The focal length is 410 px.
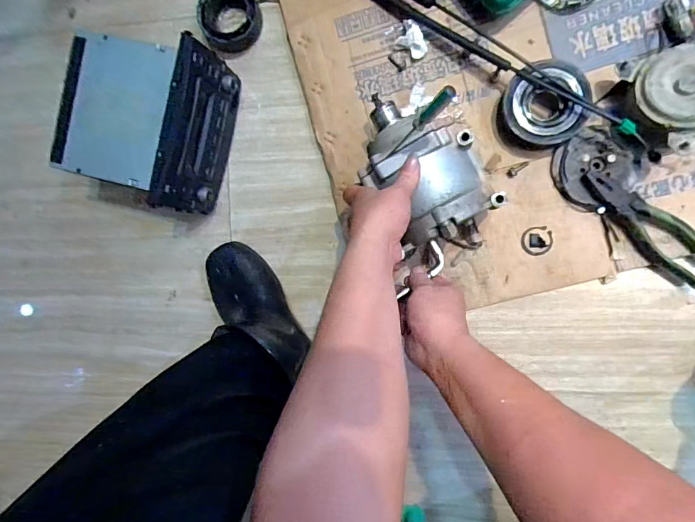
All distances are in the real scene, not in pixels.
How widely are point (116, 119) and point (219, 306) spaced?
0.28 m

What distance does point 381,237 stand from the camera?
378mm

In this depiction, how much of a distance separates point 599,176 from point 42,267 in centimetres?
87.4

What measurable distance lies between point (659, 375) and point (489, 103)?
0.43 m

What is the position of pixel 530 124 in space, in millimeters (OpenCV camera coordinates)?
(231, -172, 520)

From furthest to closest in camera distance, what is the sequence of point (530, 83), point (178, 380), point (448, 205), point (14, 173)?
point (14, 173)
point (530, 83)
point (448, 205)
point (178, 380)

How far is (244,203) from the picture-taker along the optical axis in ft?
2.08

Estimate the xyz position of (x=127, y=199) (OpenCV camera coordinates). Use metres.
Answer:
(-0.353, -0.099, 0.663)

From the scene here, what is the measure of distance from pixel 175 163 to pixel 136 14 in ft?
0.99

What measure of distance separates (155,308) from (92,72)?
0.34 metres

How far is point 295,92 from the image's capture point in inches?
24.33

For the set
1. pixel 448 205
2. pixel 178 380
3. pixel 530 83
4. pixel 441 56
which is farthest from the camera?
pixel 441 56

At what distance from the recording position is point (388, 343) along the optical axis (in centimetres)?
32.8

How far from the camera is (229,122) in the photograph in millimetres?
611

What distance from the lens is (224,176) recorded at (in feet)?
2.04

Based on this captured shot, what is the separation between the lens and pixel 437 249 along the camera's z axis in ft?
1.59

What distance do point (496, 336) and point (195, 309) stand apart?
0.47m

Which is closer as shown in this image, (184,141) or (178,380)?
(178,380)

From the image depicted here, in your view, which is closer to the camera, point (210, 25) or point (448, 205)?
point (448, 205)

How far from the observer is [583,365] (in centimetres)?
55.9

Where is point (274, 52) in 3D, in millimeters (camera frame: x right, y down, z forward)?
(-109, -310, 615)

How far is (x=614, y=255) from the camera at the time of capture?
541mm
